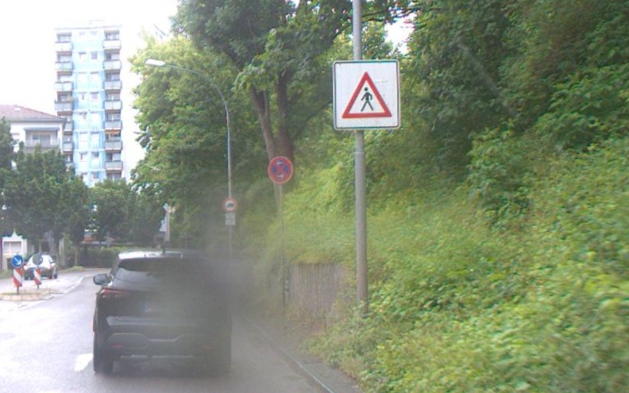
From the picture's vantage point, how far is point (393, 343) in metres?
13.5

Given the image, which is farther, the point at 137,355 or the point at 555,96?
the point at 555,96

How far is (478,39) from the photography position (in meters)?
19.4

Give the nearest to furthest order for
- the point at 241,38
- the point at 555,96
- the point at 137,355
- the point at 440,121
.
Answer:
the point at 137,355
the point at 555,96
the point at 440,121
the point at 241,38

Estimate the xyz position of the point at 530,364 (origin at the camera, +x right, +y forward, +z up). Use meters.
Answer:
(1.24, 7.57, -0.93)

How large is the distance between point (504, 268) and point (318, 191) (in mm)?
19138

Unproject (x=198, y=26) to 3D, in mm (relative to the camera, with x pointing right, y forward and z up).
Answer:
(-4580, 50707, 6404)

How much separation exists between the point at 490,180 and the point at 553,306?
6.95m

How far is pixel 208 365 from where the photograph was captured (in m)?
15.7

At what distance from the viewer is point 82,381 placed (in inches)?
604

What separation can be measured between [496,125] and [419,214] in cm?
186

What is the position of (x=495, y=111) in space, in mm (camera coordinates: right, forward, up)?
(2770, 20230, 1236)

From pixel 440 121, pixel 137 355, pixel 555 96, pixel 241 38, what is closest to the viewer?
pixel 137 355

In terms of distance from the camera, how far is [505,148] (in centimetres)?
1695

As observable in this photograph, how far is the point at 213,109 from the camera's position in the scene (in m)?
62.7

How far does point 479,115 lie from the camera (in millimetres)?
19499

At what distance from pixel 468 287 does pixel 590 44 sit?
578 cm

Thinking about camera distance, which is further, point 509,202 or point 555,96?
point 555,96

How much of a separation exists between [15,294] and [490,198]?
28.8m

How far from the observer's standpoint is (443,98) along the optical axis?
66.5 feet

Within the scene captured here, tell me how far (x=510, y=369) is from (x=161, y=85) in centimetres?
7026

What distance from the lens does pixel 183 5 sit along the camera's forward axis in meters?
50.8
